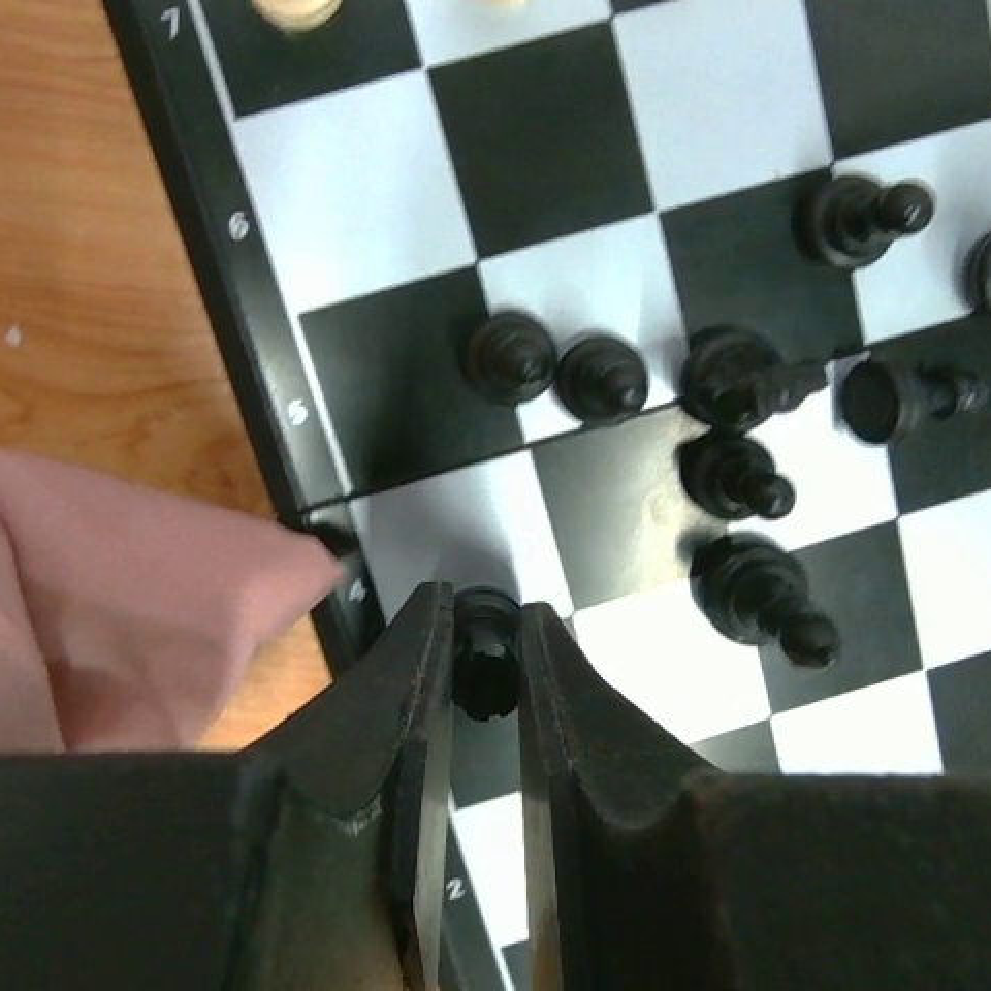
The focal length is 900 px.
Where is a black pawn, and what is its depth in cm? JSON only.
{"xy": [733, 484], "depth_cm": 14.8}
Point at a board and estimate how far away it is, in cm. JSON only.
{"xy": [453, 160], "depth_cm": 14.6}
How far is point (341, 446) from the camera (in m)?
0.155
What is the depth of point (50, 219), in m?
0.158
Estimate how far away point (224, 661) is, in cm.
13.9
